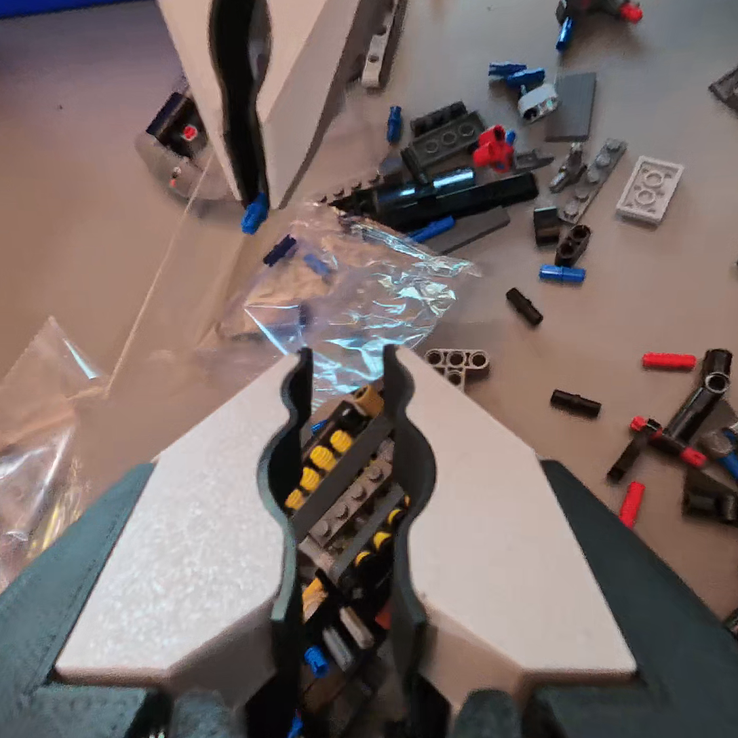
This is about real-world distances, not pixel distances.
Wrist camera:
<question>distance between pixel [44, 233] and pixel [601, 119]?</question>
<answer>about 269 millimetres</answer>
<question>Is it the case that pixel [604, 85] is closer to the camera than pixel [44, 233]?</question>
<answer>yes</answer>
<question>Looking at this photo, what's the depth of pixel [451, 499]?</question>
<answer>about 85 millimetres</answer>
